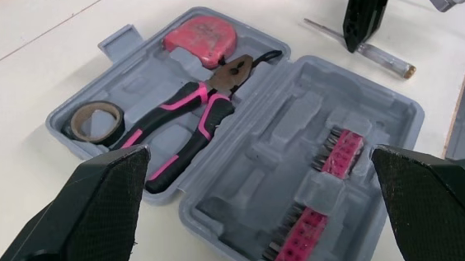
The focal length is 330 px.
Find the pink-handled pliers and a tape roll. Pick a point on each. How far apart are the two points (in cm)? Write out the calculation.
Pink-handled pliers: pixel (213, 91), depth ≈ 28.1 cm
Tape roll: pixel (84, 112), depth ≈ 26.3 cm
Gap in the image plane ≈ 10.6 cm
Depth gap = 28.1 − 26.3 = 1.8 cm
Total distance = √(gap in the image plane² + depth gap²) = √(10.6² + 1.8²) = 10.8 cm
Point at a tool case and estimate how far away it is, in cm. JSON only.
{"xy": [240, 186], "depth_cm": 23.5}
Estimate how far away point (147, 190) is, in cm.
22.6
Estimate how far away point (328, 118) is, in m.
0.267
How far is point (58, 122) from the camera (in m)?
0.251
